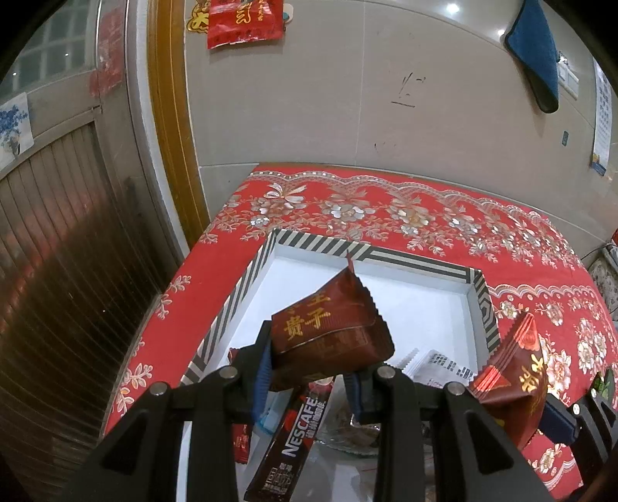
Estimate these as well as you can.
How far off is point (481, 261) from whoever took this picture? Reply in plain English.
Point (481, 261) sits about 26.4 centimetres away.
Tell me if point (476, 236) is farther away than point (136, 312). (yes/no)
no
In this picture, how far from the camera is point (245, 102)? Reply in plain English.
39.7 centimetres.
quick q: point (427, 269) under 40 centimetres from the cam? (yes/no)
yes
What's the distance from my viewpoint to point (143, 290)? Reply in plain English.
The depth is 41.8 centimetres.
